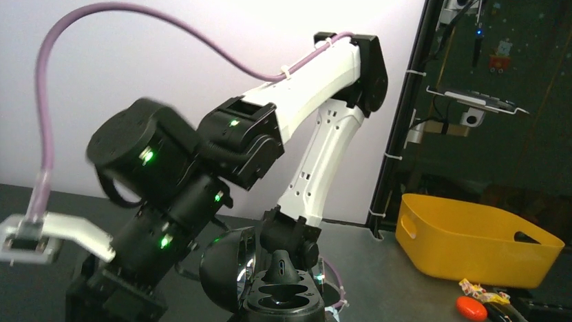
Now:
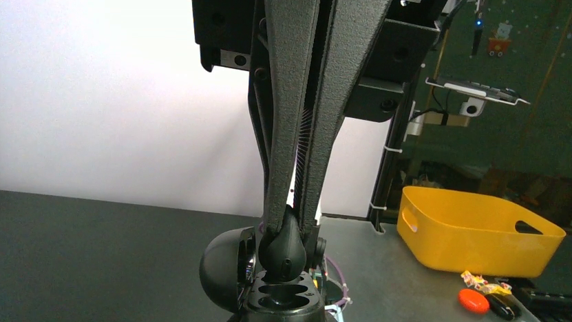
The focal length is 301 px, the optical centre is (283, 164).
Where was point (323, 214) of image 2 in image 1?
[323, 219]
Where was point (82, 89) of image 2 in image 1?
[88, 86]
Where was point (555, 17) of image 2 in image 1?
[555, 37]
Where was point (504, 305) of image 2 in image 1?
[503, 314]
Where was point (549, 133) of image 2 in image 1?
[549, 150]
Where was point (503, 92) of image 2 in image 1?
[502, 101]
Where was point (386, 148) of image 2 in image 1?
[386, 155]
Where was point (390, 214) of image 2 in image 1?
[389, 223]
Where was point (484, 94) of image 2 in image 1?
[484, 102]
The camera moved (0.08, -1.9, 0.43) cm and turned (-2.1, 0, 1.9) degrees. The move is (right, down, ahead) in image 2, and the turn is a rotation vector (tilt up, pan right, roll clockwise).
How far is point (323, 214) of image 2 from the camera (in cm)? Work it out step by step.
In image 1: (323, 219)
Lens distortion: small
With the camera's turn undone = (323, 219) rotated by (2.1, 0, -1.9) degrees = (324, 206)
Shift in y = 206 - 214 = -8 px, too small to triangulate
Depth by eye ≈ 80.0 cm
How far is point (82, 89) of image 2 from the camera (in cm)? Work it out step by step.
In image 1: (88, 86)
Lens distortion: small
With the camera's turn undone = (88, 86) rotated by (2.1, 0, -1.9) degrees = (83, 81)
Shift in y = 81 - 89 = -8 px, too small to triangulate
Depth by eye ≈ 66.4 cm
